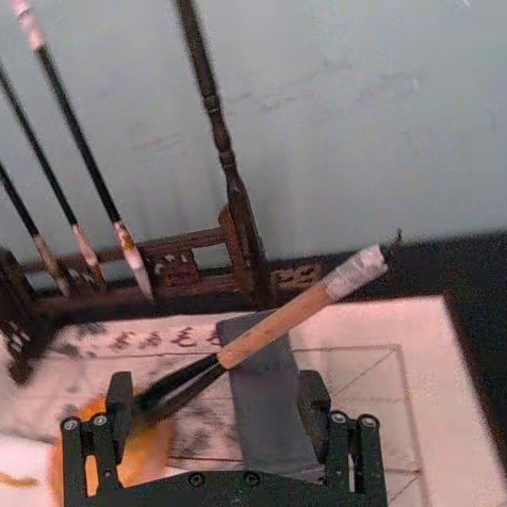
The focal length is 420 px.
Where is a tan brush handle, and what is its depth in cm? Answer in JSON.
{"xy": [365, 266], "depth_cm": 20.9}
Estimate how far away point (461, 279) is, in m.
0.359
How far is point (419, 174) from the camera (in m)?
0.388
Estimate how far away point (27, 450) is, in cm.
34.2
